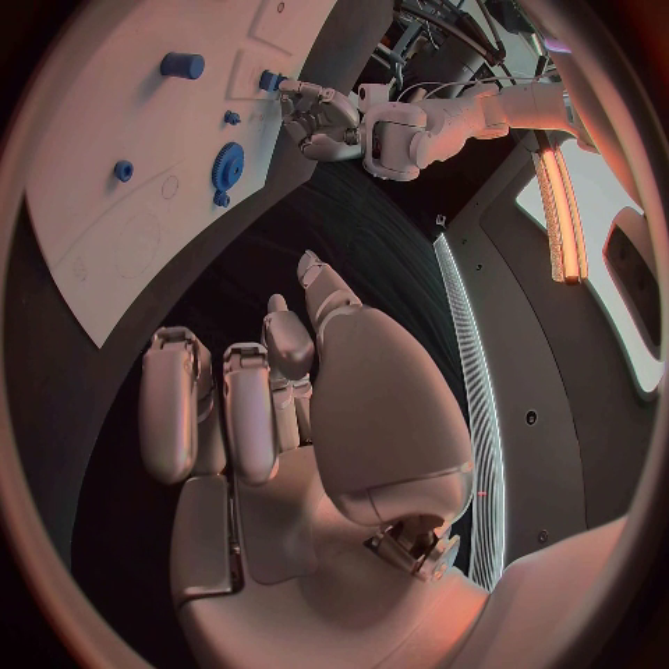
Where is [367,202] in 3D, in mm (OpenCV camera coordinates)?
(372, -1060, 1680)

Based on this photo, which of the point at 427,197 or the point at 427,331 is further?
the point at 427,197

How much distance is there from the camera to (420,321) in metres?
1.287

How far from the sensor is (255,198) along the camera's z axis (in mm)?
383

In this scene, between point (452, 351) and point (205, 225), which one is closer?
point (205, 225)

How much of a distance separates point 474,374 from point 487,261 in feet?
3.656

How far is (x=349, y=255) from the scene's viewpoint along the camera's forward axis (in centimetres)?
107.9

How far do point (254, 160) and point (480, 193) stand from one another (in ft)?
10.932

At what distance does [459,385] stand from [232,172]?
1.720m

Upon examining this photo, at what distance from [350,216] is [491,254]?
1.694m

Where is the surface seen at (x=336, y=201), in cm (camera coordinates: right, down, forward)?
(5.0, -82.0, 130.0)

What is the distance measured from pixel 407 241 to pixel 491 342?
1.193 metres

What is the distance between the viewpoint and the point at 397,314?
1.134 m

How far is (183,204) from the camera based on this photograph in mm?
173

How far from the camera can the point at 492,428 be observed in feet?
3.310

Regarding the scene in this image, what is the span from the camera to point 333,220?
1.148 m

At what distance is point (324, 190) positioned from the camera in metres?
1.266

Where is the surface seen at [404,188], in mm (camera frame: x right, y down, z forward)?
(1134, -1775, 2384)

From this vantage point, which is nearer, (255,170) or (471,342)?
(255,170)

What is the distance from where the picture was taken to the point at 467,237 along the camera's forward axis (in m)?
2.037

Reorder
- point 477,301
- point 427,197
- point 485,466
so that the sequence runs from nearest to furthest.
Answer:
point 485,466
point 477,301
point 427,197

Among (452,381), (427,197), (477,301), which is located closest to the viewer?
(452,381)

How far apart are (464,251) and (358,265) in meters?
1.943
